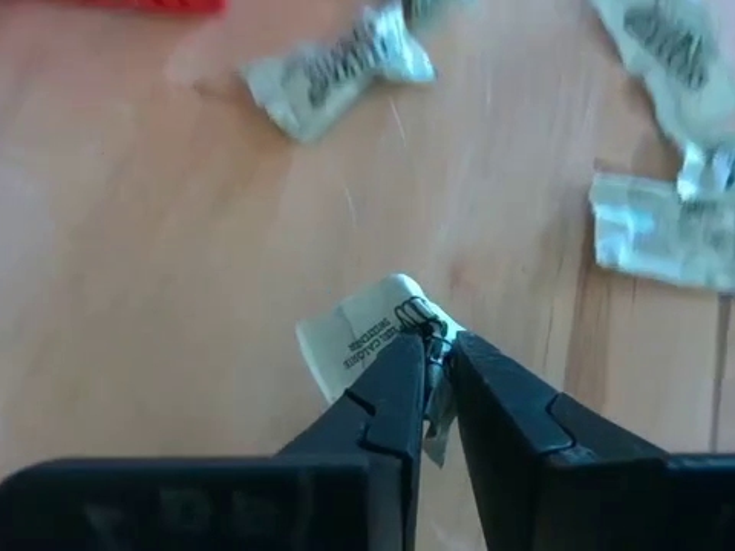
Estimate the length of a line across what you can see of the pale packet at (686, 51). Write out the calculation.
Physical span ~ 2.7 cm
Opposite edges: (640, 76), (715, 36)
Span in pixels = sqrt((715 - 640)**2 + (76 - 36)**2) = 85 px
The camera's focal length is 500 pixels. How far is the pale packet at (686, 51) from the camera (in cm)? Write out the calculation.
Distance from the camera = focal length * physical span / span in pixels = 500 * 2.7 / 85 = 15.9 cm
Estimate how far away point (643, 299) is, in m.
0.142
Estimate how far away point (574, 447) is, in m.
0.061
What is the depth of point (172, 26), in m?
0.147
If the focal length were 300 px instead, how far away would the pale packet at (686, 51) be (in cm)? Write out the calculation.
Distance from the camera = focal length * physical span / span in pixels = 300 * 2.7 / 85 = 9.5 cm
